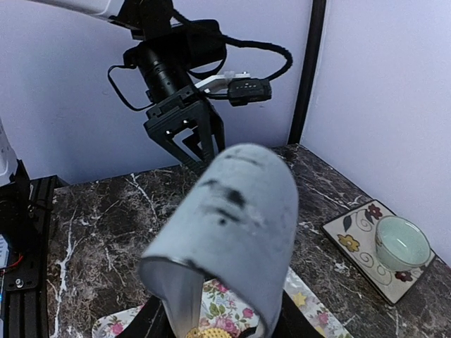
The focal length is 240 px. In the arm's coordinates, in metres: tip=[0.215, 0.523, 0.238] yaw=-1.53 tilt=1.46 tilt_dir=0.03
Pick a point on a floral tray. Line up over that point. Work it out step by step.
Floral tray: at (223, 311)
Where the gripper would land: below the picture
Offset right in the picture ≈ 0.027 m
Offset up in the picture ≈ 0.091 m
Picture right, in the arm's axes = (cos(yaw), sin(yaw)) = (cos(-1.53), sin(-1.53)) = (0.041, -0.999)
Picture up, in the arm's axes = (-sin(yaw), cos(yaw)) = (0.999, 0.041)
Move = offset right × picture right + offset up × picture up = 0.027 × (0.041, -0.999) + 0.091 × (0.999, 0.041) = (0.092, -0.023) m
Target = tip + move = (0.215, 0.523) + (0.092, -0.023) = (0.307, 0.500) m
Length of the move = √(0.092² + (-0.023)²) = 0.095 m
Lined up before the move (within 0.02 m)? 0.095 ≥ 0.02, so no
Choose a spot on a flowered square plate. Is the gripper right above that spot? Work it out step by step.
Flowered square plate: at (351, 232)
Where the gripper would land: below the picture
Offset right in the picture ≈ 0.282 m
Offset up in the picture ≈ 0.238 m
Picture right, in the arm's axes = (cos(yaw), sin(yaw)) = (cos(-1.53), sin(-1.53)) = (0.041, -0.999)
Picture up, in the arm's axes = (-sin(yaw), cos(yaw)) = (0.999, 0.041)
Move = offset right × picture right + offset up × picture up = 0.282 × (0.041, -0.999) + 0.238 × (0.999, 0.041) = (0.249, -0.272) m
Target = tip + move = (0.215, 0.523) + (0.249, -0.272) = (0.464, 0.251) m
Length of the move = √(0.249² + (-0.272)²) = 0.369 m
Lined up (within 0.02 m)? 0.369 ≥ 0.02, so no
